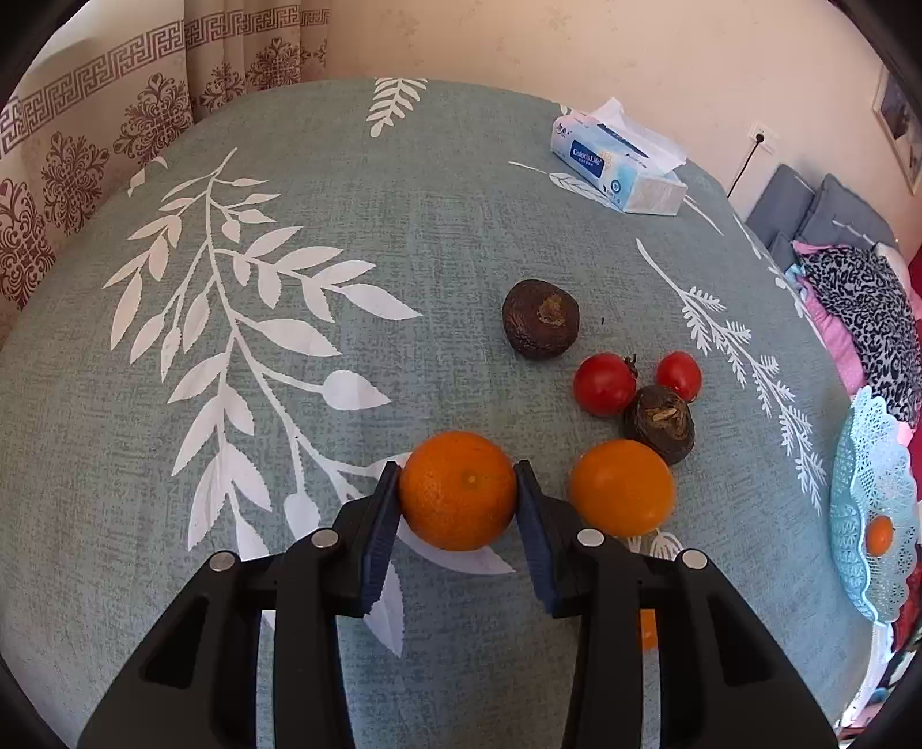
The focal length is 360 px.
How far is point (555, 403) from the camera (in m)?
0.16
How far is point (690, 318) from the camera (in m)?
0.21
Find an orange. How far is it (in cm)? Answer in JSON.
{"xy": [458, 500], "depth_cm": 9.9}
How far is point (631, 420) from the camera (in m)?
0.14
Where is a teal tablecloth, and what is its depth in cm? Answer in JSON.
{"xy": [288, 461], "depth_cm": 12.3}
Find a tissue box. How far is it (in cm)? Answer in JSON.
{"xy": [619, 164], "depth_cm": 23.8}
